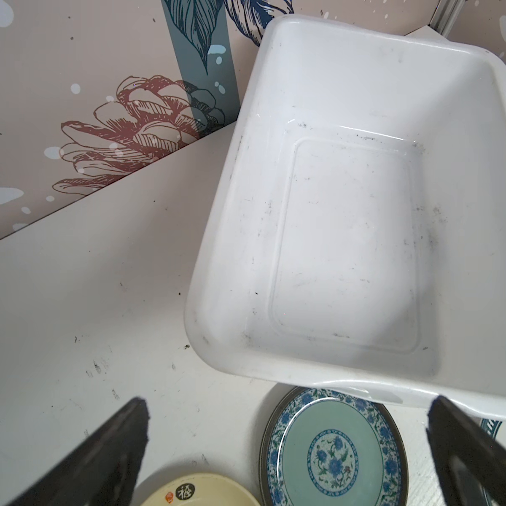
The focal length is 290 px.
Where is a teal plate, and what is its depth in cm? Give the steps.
Location: (332, 457)
Opposite edges: (261, 446), (403, 446)
Span in pixels = 403 − 261 = 142 px
Physical span ≈ 14.9 cm
Distance = focal length × physical span / span in pixels = 290 × 14.9 / 142 = 30.4 cm
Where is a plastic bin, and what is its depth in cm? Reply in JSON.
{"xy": [383, 278], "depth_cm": 38.8}
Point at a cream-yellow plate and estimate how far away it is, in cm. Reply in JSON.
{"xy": [203, 489], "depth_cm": 27.6}
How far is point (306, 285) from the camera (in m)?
0.38
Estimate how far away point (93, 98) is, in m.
0.35
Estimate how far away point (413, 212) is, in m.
0.44
